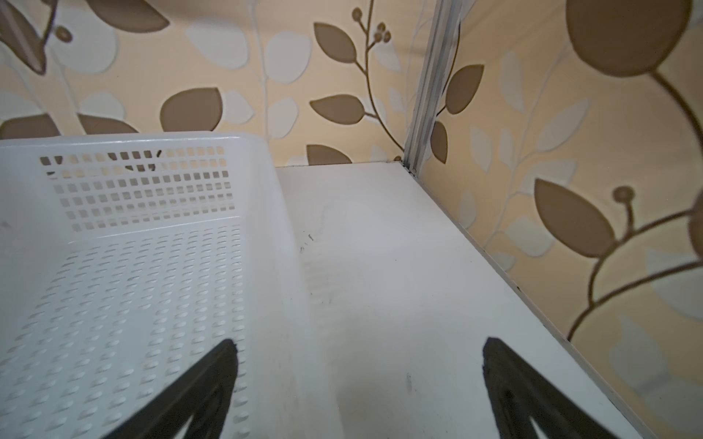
Operator: Give the two-axis move, ignoring depth, that centers the gripper on the white perforated basket located at (x=152, y=140). Roughly is fine.
Robot: 23 cm to the left, 3 cm up
Operator: how much further does the gripper need to advance to be level with the white perforated basket located at (x=152, y=140)
Roughly is fine.
Robot: 22 cm
